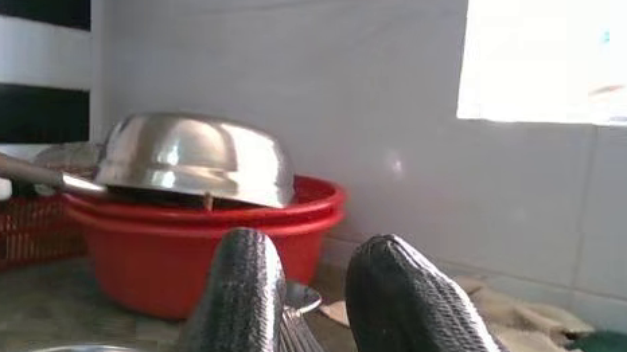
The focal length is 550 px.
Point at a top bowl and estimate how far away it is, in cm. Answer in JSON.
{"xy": [164, 151], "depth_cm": 49.3}
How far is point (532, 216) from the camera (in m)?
0.548
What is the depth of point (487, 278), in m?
0.580
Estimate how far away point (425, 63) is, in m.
0.610
